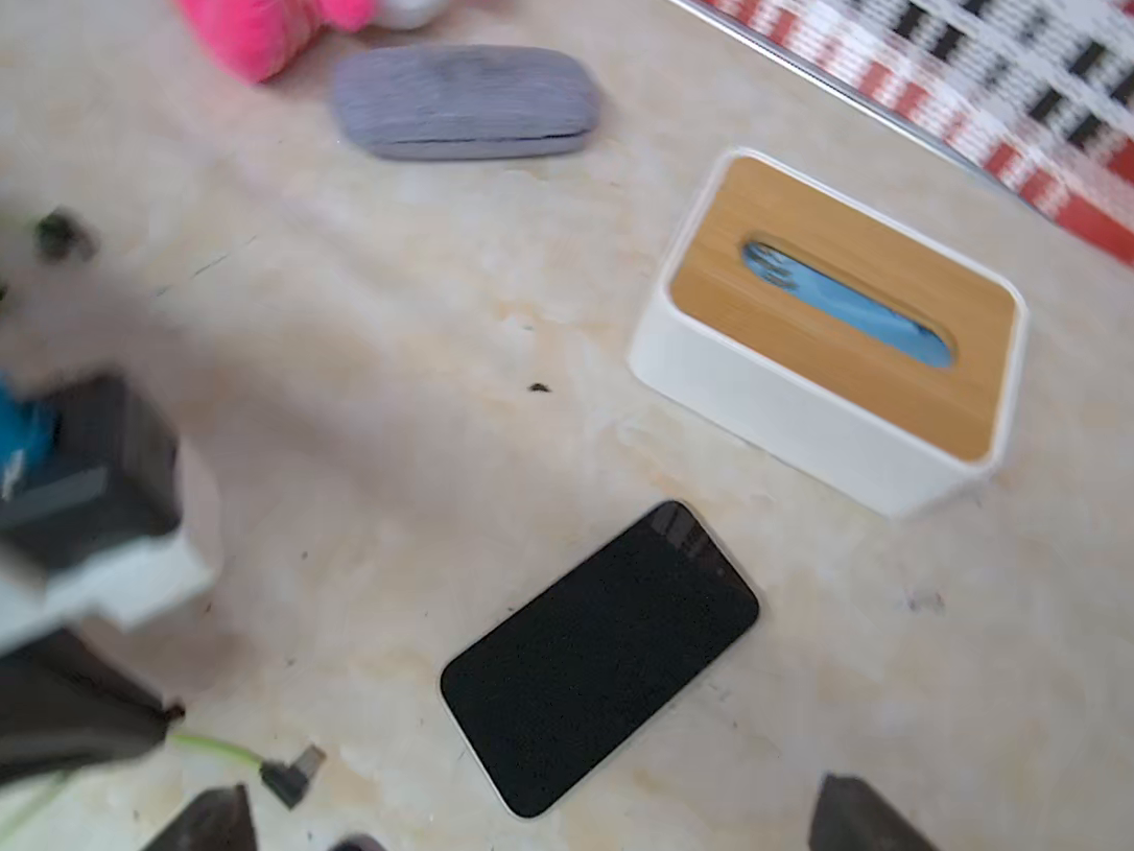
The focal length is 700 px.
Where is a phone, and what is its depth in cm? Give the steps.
Location: (603, 648)
Edge pixels: (475, 753), (729, 561)
Size in pixels = √((729 − 475)² + (753 − 561)²) = 318 px
Physical size ≈ 14.7 cm
Distance from the camera = focal length × physical size / size in pixels = 700 × 14.7 / 318 = 32.4 cm
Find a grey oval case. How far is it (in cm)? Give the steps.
Location: (422, 100)
Edge pixels: (331, 102), (597, 102)
Size in pixels = 597 − 331 = 266 px
Physical size ≈ 15.6 cm
Distance from the camera = focal length × physical size / size in pixels = 700 × 15.6 / 266 = 41.1 cm
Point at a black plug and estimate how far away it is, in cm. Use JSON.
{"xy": [289, 779], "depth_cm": 28.2}
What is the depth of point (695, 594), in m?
0.337
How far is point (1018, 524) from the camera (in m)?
0.396
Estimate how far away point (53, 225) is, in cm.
36.0
